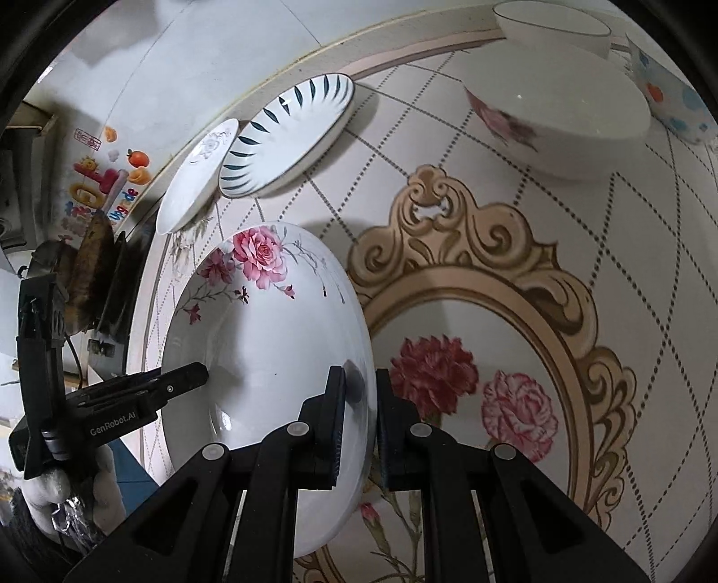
Which one's nearer, the spot at pixel (x=150, y=146) or the spot at pixel (x=458, y=293)?
(A) the spot at pixel (x=150, y=146) (B) the spot at pixel (x=458, y=293)
(B)
How distant is the spot at pixel (x=258, y=363) from the spot at pixel (x=458, y=293)?
(A) 12.4 centimeters (B) 38.5 centimeters (C) 21.8 centimeters
(A)
Along the viewing direction, how far away is the spot at pixel (x=159, y=244)?
(A) 40.0 centimeters (B) 117.7 centimeters (C) 68.6 centimeters (D) 201.9 centimeters
(A)
what depth is the spot at pixel (x=416, y=167) at
(A) 60.1 centimeters (B) 17.3 centimeters (C) 9.3 centimeters (D) 32.3 centimeters
(B)
